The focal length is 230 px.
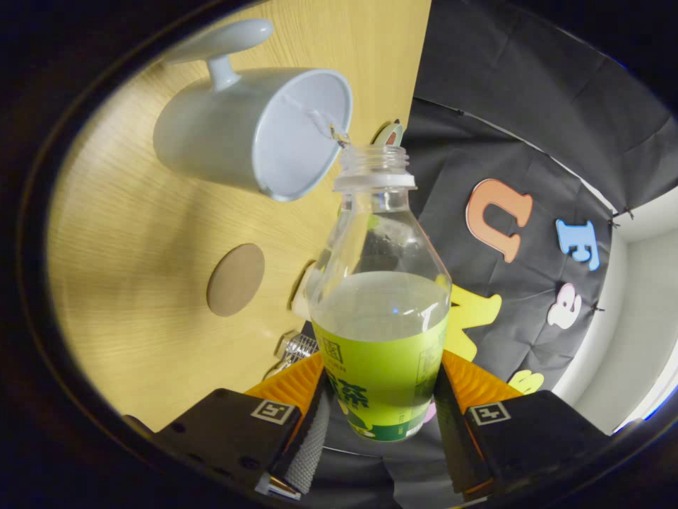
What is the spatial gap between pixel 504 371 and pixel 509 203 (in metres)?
0.848

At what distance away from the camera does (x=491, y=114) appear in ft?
1.987

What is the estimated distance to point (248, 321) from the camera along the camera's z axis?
42.1 cm

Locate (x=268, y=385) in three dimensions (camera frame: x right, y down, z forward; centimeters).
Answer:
(-4.0, 7.5, 9.3)

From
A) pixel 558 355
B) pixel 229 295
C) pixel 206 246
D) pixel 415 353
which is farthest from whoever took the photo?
pixel 558 355

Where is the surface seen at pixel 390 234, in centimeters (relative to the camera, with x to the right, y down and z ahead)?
(2.0, -0.9, 8.8)

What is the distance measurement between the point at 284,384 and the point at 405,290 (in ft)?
0.273

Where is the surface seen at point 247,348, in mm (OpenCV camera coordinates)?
(-227, 244, 458)

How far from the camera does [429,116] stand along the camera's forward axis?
27.91 inches

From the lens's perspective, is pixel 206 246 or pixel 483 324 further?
pixel 483 324

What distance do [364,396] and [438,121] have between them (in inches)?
39.41

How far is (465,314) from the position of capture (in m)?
0.708

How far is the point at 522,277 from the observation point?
680 millimetres

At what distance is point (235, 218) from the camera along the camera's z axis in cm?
26.9

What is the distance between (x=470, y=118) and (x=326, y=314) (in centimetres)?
105.9

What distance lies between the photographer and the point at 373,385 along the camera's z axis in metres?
0.087

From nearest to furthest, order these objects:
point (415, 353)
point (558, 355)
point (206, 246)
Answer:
point (415, 353), point (206, 246), point (558, 355)

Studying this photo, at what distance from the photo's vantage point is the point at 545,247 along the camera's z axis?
664mm

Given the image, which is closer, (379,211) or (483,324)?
(379,211)

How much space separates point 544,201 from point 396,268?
1.065 metres

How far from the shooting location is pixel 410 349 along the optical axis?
7.9 cm

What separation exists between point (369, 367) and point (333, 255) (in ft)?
0.184

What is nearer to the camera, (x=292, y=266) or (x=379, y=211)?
(x=379, y=211)
